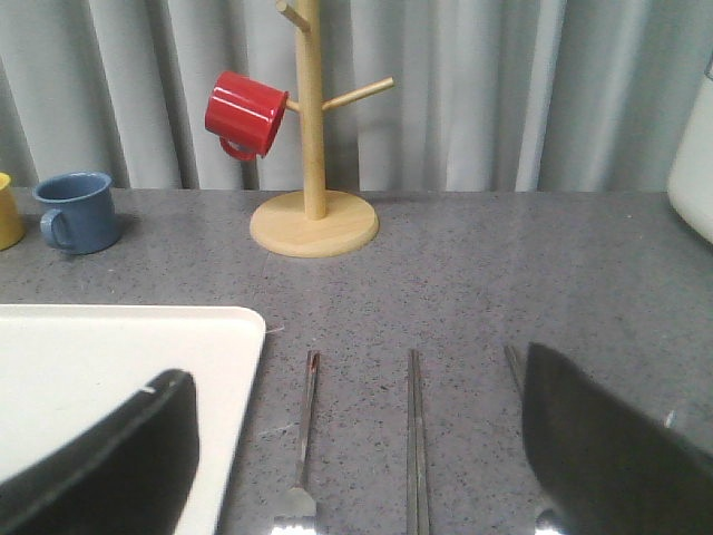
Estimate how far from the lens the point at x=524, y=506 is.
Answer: about 33.6 cm
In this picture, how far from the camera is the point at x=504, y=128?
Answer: about 70.6 cm
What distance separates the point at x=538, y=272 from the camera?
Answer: about 55.7 cm
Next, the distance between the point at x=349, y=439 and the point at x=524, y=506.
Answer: about 11.8 cm
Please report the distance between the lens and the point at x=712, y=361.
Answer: about 44.4 cm
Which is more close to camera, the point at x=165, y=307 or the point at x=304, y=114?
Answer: the point at x=165, y=307
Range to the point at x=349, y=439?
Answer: about 38.0 cm
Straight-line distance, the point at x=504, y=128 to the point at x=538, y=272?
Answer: about 23.3 cm
